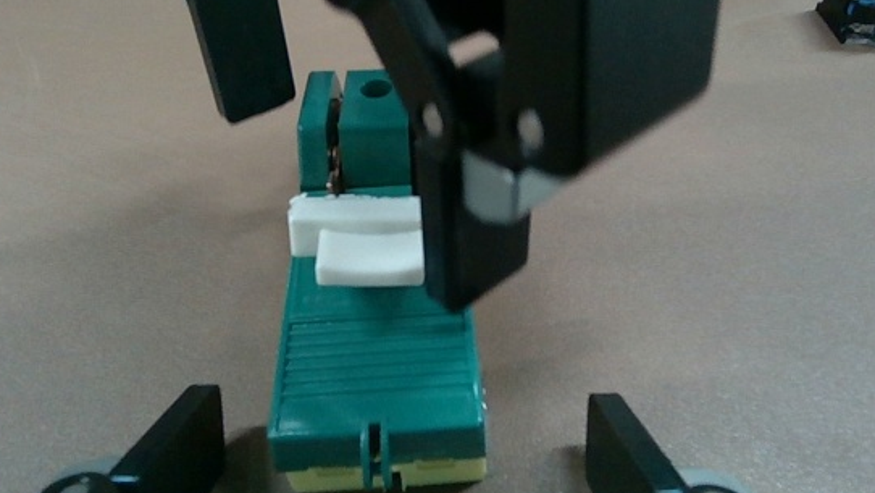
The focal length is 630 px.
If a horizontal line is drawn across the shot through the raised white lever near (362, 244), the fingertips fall below it.
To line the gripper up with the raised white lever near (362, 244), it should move 1 centimeter to the left and 5 centimeters up.
